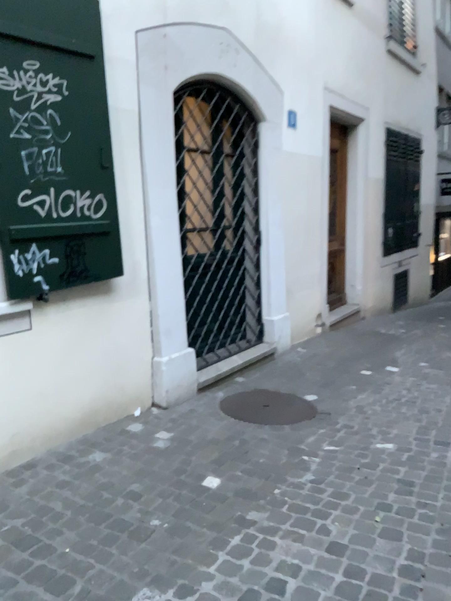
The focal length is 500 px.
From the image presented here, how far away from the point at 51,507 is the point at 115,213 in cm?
172

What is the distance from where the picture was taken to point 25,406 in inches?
110

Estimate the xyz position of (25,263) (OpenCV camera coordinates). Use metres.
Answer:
(-1.04, -0.16, 2.65)

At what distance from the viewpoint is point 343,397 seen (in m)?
3.94

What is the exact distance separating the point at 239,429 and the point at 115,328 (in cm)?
105

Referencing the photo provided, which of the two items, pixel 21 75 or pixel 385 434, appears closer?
pixel 21 75

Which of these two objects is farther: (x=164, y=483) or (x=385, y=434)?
(x=385, y=434)

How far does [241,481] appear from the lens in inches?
103

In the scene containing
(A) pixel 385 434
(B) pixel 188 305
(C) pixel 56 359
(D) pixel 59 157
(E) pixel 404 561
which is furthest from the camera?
(B) pixel 188 305

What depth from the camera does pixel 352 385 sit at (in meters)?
4.24

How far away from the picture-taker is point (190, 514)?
7.56 ft

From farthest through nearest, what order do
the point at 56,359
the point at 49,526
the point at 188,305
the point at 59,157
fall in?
the point at 188,305
the point at 56,359
the point at 59,157
the point at 49,526

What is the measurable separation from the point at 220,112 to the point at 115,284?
2005 millimetres

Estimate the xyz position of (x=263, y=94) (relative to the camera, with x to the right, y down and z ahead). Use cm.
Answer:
(36, -185, 466)

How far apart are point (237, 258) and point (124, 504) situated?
2.77 metres

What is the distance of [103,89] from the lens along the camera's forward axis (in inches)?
118

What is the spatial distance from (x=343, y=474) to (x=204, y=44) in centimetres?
320

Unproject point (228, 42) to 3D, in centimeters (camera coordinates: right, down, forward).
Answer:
(3, -204, 409)

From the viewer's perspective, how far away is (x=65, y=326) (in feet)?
9.84

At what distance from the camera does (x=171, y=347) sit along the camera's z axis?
12.1 ft

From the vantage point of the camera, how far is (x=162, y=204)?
3.57 metres

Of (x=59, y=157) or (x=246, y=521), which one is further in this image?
(x=59, y=157)

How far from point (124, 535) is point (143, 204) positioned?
2.10 metres
